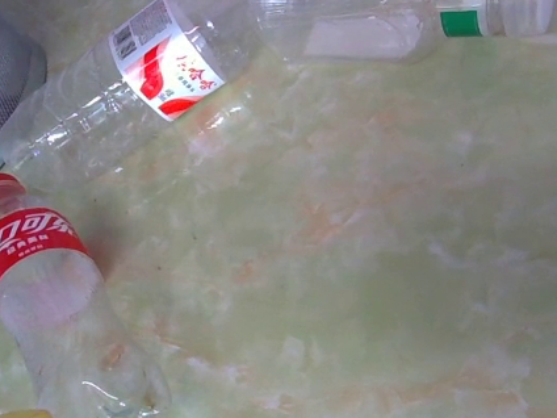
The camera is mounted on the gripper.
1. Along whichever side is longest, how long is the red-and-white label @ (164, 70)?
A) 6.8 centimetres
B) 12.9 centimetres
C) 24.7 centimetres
A
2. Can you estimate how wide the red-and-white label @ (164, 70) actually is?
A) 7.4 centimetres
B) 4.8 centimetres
B
